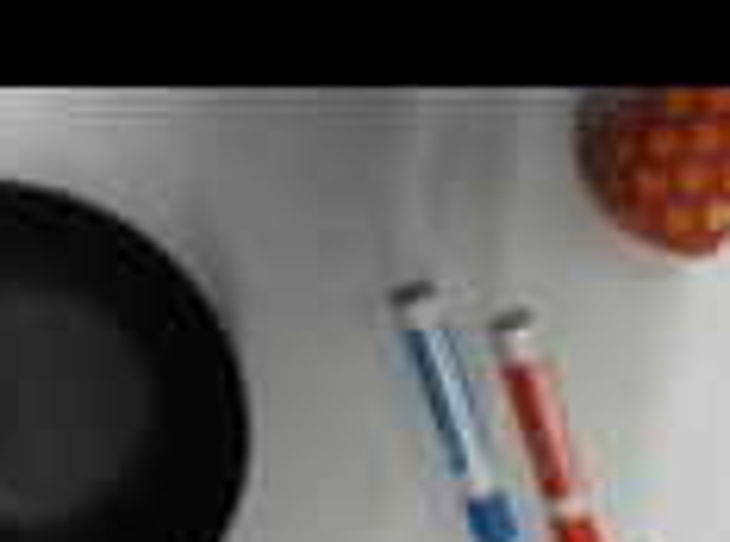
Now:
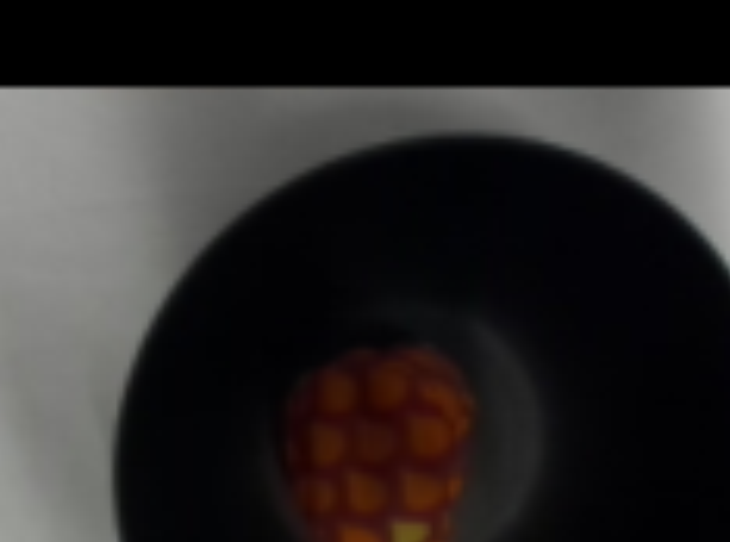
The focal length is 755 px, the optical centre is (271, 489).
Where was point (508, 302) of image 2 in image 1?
[144, 320]
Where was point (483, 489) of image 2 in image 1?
[101, 452]
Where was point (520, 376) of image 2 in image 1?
[148, 379]
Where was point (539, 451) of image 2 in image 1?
[149, 438]
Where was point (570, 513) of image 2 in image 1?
[154, 490]
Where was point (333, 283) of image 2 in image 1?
[16, 260]
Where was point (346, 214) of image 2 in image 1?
[4, 214]
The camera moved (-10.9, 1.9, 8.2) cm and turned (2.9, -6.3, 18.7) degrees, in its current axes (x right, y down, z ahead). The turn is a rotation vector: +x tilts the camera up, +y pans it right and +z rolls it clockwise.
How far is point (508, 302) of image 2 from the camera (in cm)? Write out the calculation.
Same point in image 1: (144, 320)
Lens distortion: small
Corrected for the turn = (144, 320) rotated by (-2.9, 6.3, -18.7) degrees = (187, 396)
Shift in x = 187 - 508 = -321 px
Pixels from centre = 187 - 271 = -84 px
Depth = (focal length × move right - pixels from centre × move ahead) / shift = (755 × (-10.9) - (-84) × 8.2) / (-321) = (-8229.5 - (-688.8)) / (-321) = -7540.7 / (-321) = 23.5 cm
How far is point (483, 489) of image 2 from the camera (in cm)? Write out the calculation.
Same point in image 1: (101, 452)
Lens distortion: small
Corrected for the turn = (101, 452) rotated by (-2.9, 6.3, -18.7) degrees = (188, 532)
Shift in x = 188 - 483 = -295 px
Pixels from centre = 188 - 271 = -83 px
Depth = (focal length × move right - pixels from centre × move ahead) / shift = (755 × (-10.9) - (-83) × 8.2) / (-295) = (-8229.5 - (-680.6)) / (-295) = -7548.9 / (-295) = 25.6 cm
